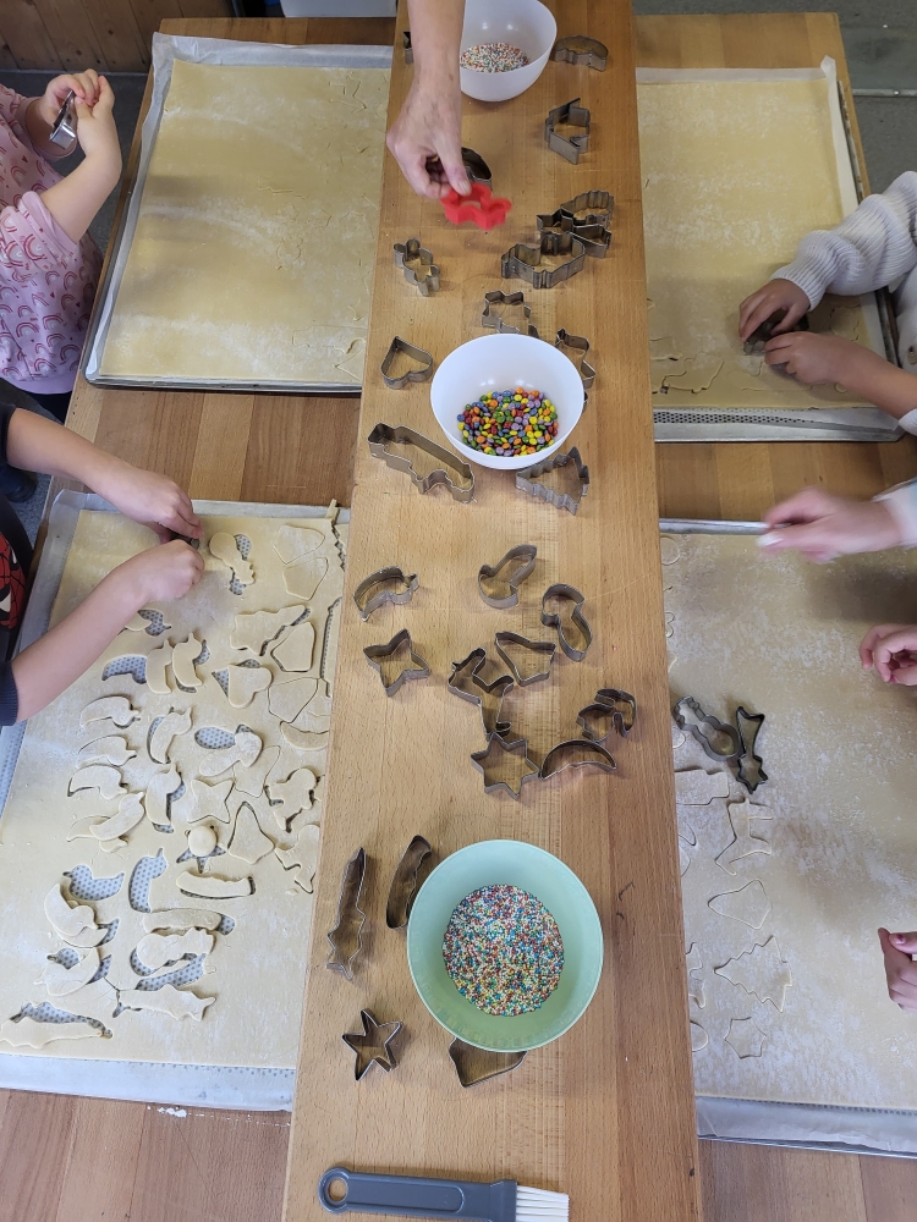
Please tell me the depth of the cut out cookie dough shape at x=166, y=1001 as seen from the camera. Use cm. 90.9
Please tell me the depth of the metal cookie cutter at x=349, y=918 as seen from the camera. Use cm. 70.8
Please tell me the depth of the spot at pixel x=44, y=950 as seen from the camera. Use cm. 93.3
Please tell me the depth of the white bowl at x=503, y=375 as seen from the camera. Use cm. 87.5
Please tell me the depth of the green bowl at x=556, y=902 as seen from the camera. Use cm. 71.6
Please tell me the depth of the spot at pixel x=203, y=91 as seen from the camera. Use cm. 133.0
